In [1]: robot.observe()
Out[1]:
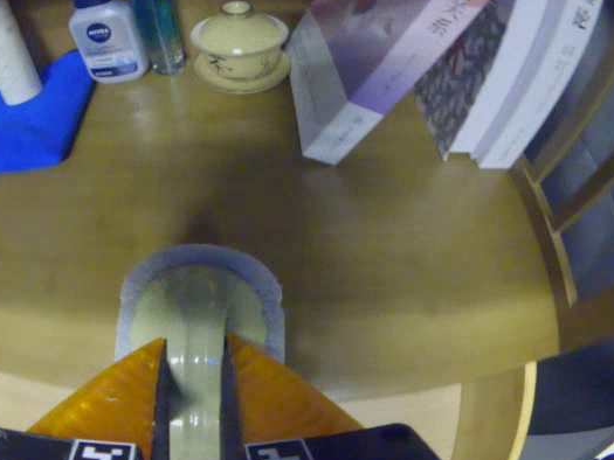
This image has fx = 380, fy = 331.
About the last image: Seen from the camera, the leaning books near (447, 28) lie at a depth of 18 cm.
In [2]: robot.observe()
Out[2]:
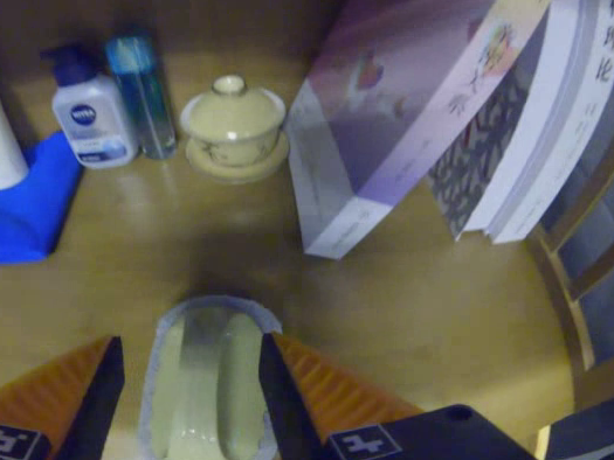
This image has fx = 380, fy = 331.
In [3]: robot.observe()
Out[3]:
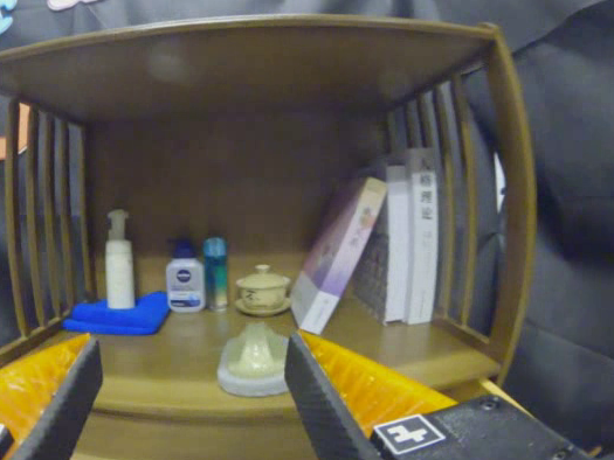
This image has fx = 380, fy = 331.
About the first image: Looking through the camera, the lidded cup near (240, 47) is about 26 cm away.
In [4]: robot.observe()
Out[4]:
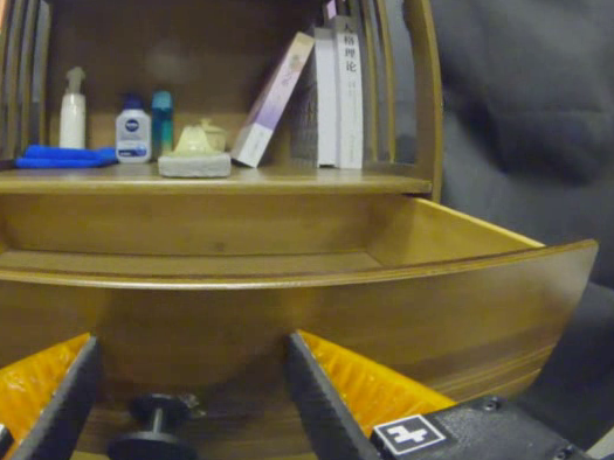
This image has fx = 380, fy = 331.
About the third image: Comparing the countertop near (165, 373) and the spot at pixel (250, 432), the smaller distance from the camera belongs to the spot at pixel (250, 432).
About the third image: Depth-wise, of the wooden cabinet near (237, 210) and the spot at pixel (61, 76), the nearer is the spot at pixel (61, 76).
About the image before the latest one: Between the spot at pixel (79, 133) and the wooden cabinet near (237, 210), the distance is 31 cm.
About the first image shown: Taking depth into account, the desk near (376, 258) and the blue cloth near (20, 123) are 33 cm apart.
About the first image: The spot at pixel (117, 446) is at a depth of 6 cm.
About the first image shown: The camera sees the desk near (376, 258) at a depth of 26 cm.
